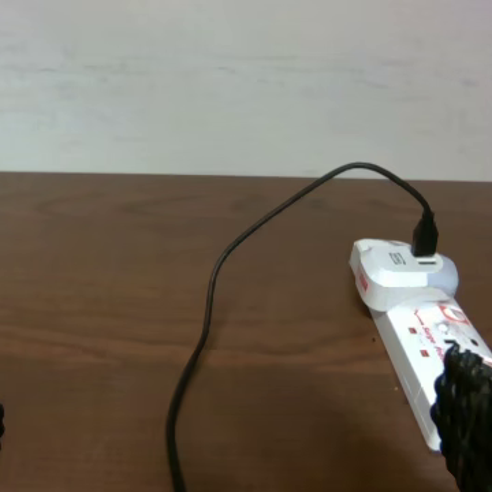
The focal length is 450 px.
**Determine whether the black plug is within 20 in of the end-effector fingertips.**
Yes.

